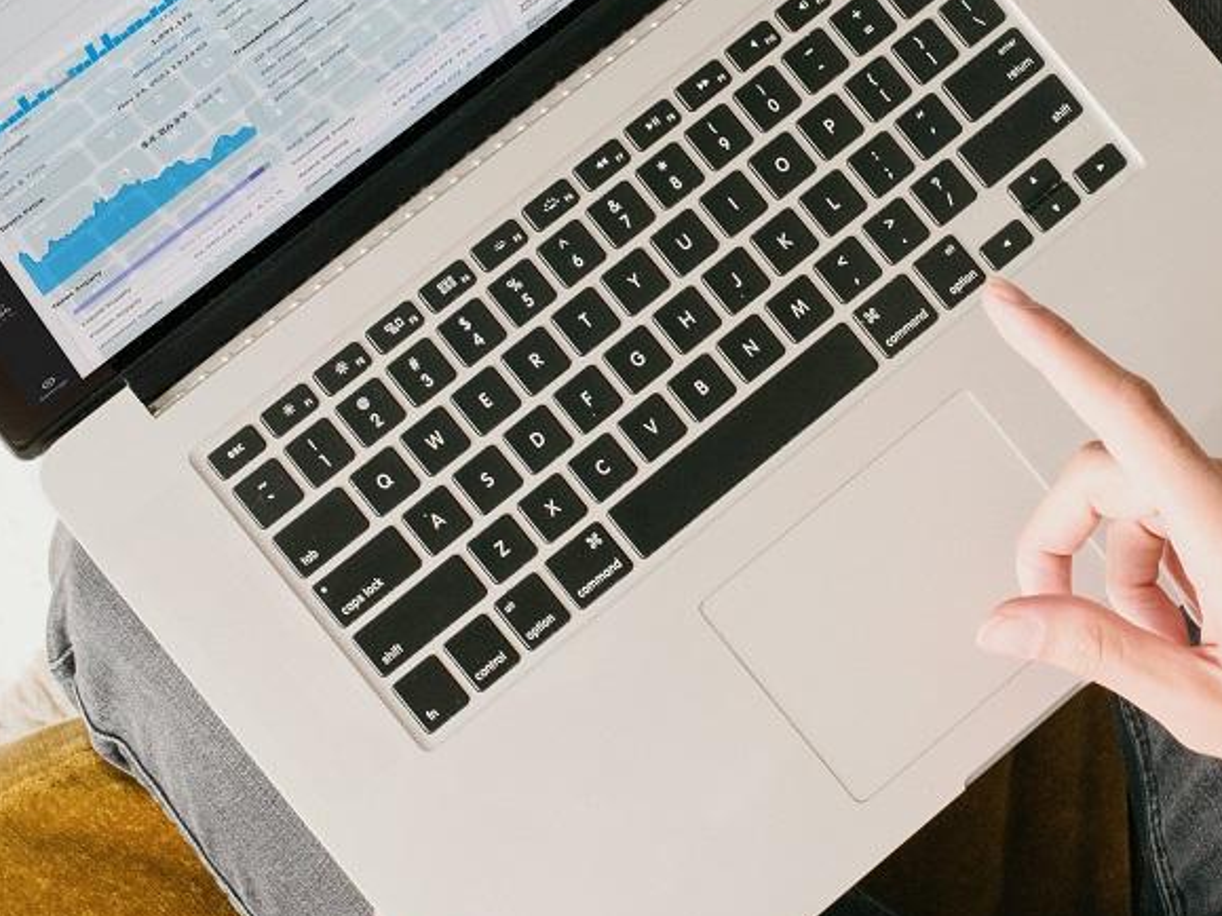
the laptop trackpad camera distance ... 0.788m
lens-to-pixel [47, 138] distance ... 0.715m
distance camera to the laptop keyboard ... 0.792m
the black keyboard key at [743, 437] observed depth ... 0.789m
